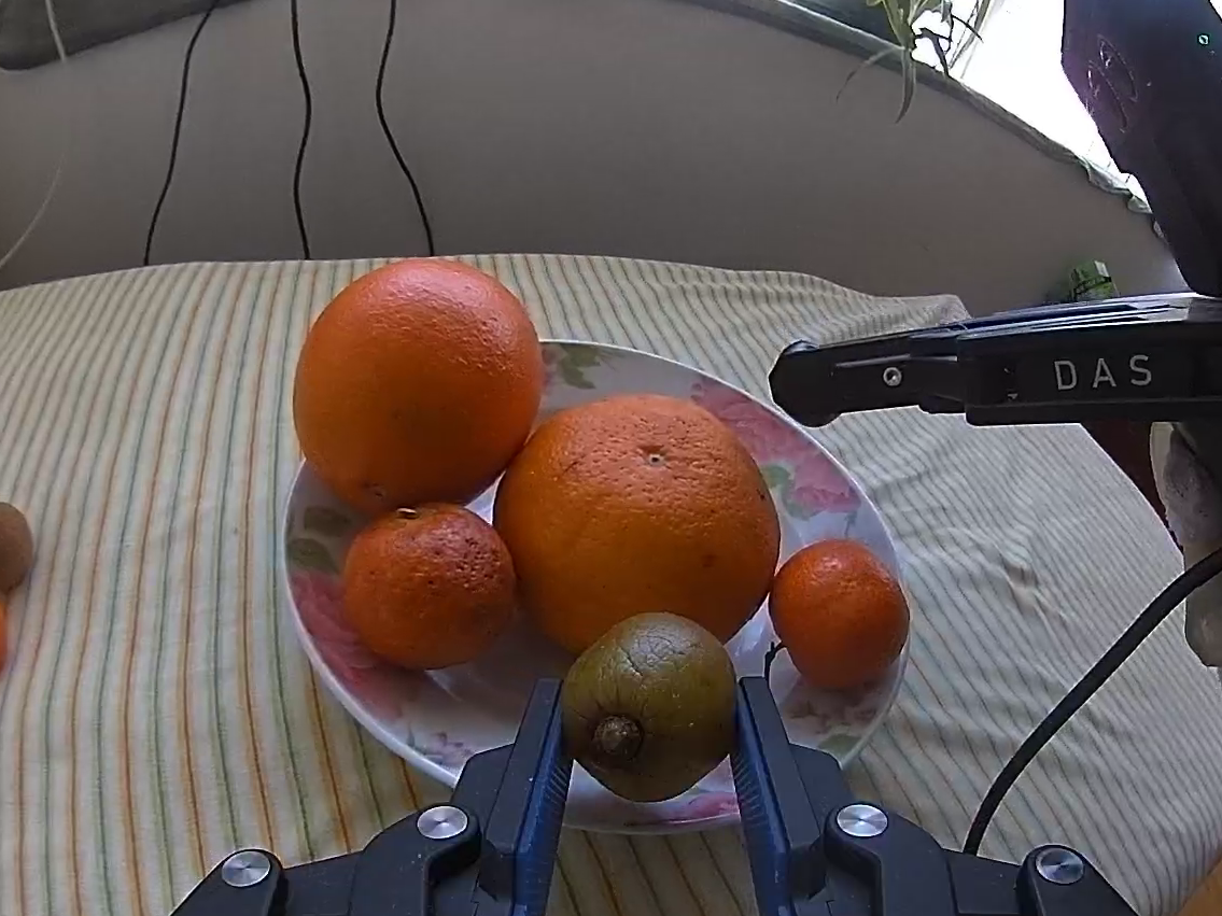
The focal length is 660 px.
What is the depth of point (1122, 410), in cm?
9.6
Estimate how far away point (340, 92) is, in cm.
33.5
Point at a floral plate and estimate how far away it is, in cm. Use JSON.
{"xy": [777, 455], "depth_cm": 23.1}
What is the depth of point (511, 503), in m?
0.153
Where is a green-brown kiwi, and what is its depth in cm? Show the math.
Position in the image: (649, 704)
Endpoints: (591, 774), (715, 637)
Size in pixels = √((715 − 591)² + (774 − 637)²) = 185 px
Actual size ≈ 3.2 cm
Distance from the camera = focal length × actual size ÷ size in pixels = 660 × 3.2 ÷ 185 = 11.4 cm
